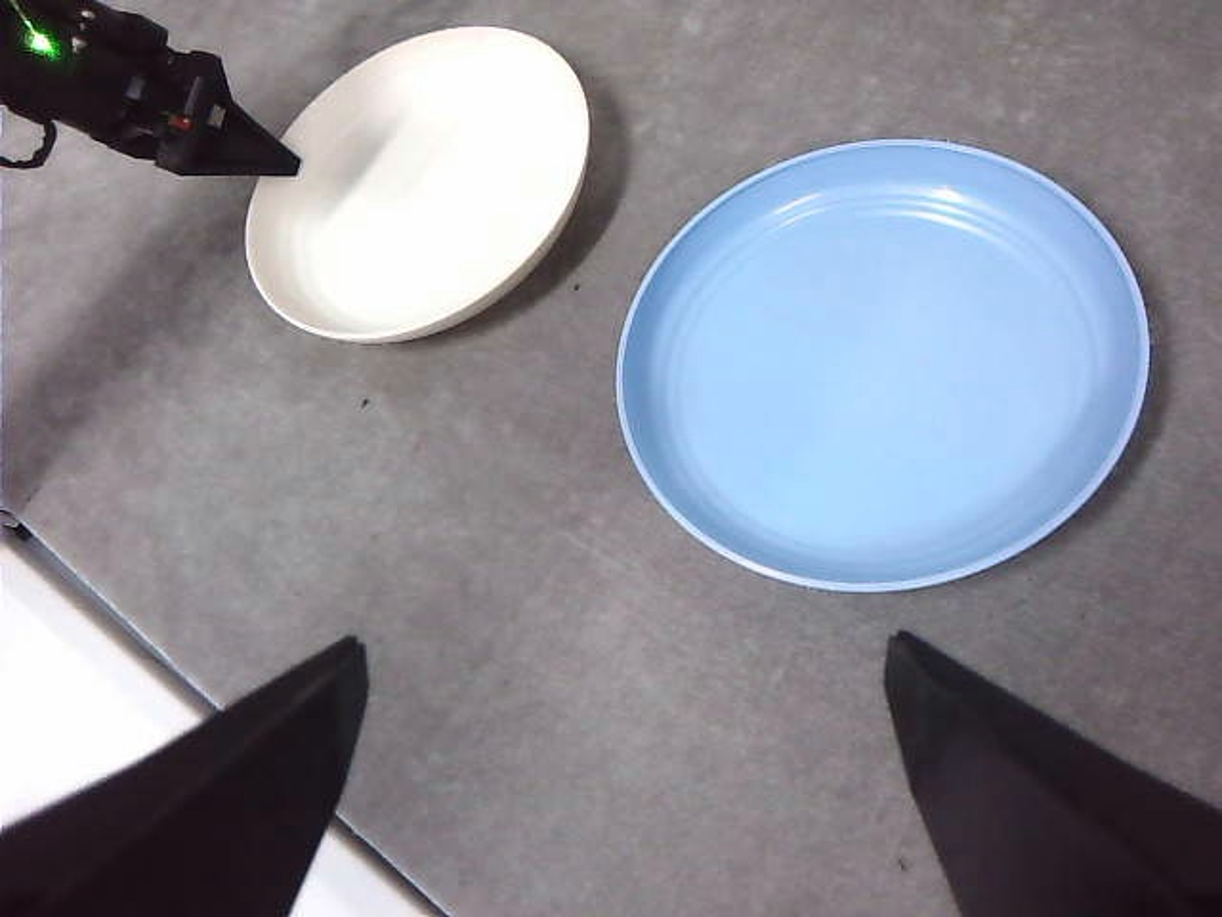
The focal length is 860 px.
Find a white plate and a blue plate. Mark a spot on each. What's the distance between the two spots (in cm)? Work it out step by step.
White plate: at (443, 151), depth ≈ 47.8 cm
Blue plate: at (884, 354), depth ≈ 35.7 cm
Offset across the image ≈ 24.3 cm
Depth offset = 47.8 − 35.7 = 12.1 cm
Distance = √(offset across the image² + depth offset²) = √(24.3² + 12.1²) = 27.1 cm
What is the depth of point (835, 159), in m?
0.378
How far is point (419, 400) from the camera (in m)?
0.426
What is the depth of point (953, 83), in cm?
40.6
